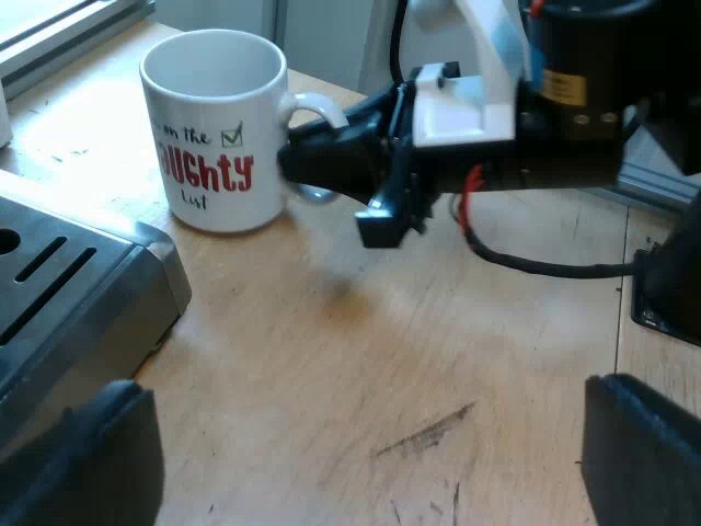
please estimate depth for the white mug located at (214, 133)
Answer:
Roughly 36.0 cm from the viewpoint.
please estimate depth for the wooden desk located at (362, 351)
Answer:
Roughly 37.8 cm from the viewpoint.
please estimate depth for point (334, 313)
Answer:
Roughly 39.6 cm from the viewpoint.
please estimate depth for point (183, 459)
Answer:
Roughly 31.2 cm from the viewpoint.
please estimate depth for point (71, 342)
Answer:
Roughly 28.2 cm from the viewpoint.
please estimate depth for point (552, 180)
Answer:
Roughly 33.3 cm from the viewpoint.
